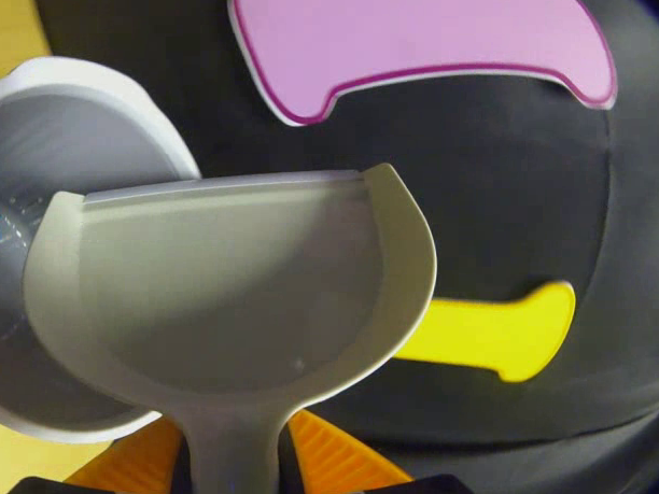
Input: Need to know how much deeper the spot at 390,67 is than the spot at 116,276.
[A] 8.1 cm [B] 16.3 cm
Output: A
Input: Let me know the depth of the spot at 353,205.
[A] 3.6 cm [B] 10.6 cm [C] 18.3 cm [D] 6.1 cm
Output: C
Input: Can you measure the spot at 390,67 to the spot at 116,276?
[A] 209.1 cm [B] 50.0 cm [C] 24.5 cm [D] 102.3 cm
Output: C
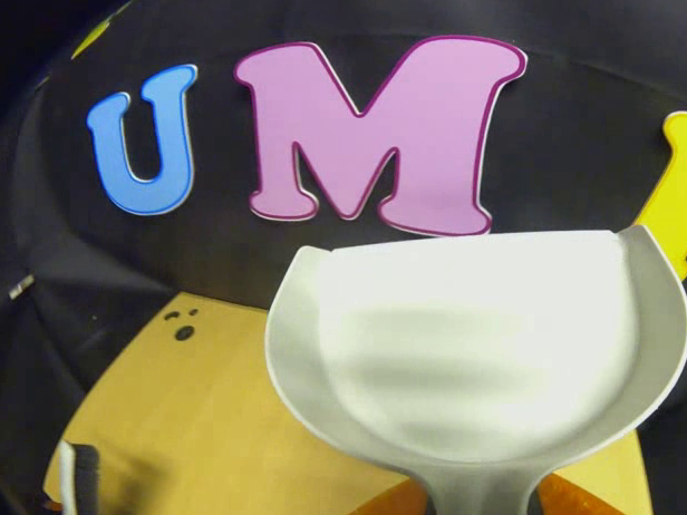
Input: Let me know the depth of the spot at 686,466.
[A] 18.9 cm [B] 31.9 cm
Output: B
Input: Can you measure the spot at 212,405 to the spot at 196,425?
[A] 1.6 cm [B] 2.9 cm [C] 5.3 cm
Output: C
